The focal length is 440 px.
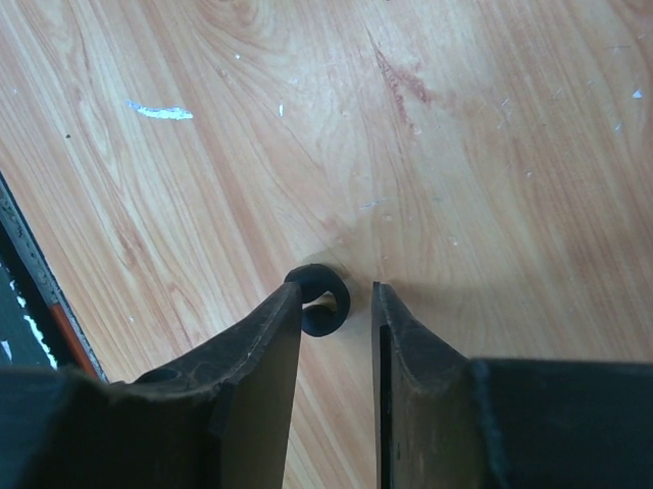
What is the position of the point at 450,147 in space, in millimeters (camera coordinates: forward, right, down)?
(132, 38, -30)

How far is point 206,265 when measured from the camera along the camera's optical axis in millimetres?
186

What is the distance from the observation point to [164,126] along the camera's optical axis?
17.7cm

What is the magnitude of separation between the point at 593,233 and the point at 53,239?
0.237 meters

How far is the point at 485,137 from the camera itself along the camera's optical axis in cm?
12.7

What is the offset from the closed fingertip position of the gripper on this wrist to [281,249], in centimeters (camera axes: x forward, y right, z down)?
(1.8, -1.9, -1.5)

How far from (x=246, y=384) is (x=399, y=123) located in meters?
0.096

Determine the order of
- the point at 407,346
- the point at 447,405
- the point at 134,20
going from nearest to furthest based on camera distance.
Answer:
1. the point at 447,405
2. the point at 407,346
3. the point at 134,20

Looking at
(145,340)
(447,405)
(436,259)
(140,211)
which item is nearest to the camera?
(447,405)

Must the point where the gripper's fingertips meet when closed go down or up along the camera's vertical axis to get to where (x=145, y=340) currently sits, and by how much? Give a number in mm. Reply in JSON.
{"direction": "down", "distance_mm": 29}

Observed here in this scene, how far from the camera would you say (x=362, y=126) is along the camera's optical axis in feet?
0.467

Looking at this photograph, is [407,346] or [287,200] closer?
[407,346]

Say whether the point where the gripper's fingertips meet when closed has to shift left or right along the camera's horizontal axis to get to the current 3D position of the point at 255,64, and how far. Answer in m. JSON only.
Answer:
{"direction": "left", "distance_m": 0.026}

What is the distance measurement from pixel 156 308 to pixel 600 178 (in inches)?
7.26

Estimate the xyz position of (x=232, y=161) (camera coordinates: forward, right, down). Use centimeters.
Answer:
(16.7, -3.5, -3.2)

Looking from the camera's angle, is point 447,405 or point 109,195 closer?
point 447,405

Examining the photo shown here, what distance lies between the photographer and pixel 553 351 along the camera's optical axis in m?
0.134

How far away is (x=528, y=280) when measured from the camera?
0.433 ft

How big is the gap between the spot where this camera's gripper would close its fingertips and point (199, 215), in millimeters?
68

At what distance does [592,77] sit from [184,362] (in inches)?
4.77

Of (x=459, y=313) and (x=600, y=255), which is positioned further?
(x=459, y=313)

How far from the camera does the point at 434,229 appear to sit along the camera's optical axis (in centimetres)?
14.1

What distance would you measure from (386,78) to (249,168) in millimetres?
60

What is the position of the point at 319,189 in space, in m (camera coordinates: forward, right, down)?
(0.155, -0.002, -0.019)

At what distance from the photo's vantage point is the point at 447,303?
0.145 meters

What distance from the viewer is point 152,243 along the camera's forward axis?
0.644 feet

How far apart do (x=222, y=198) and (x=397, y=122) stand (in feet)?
0.247
